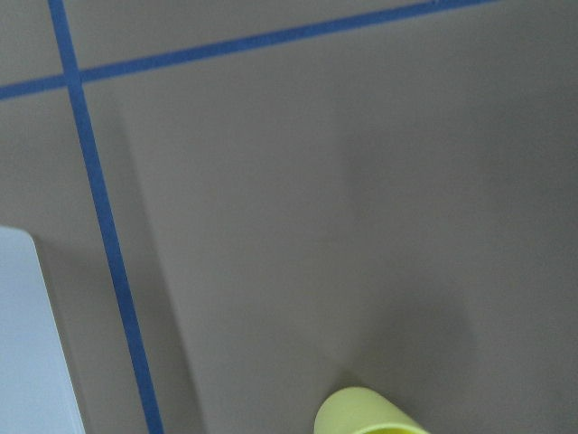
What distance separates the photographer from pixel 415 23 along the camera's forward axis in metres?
0.309

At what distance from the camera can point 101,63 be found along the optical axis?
0.960 feet

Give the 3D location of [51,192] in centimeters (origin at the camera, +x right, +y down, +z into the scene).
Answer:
(-16.3, -1.9, 28.7)

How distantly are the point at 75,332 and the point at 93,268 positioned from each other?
0.145 feet

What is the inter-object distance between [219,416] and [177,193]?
0.156 meters

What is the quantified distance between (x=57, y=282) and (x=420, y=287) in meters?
0.252

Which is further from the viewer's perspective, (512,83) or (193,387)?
(512,83)

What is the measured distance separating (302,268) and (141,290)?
112mm

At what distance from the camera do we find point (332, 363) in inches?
11.61

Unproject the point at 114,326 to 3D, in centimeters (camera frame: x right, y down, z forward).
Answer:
(-11.9, 7.3, 28.6)

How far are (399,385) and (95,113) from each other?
0.286 m

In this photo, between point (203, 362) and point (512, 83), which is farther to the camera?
point (512, 83)

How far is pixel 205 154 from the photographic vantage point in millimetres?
295

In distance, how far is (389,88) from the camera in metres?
0.306

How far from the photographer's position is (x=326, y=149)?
0.987 ft

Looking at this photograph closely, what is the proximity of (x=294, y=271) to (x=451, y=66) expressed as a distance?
189 mm

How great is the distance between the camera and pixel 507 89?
31.1 centimetres

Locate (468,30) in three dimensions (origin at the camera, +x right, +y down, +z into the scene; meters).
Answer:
(0.133, -0.140, 0.311)

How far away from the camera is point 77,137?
290mm

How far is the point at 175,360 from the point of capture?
28.8 cm
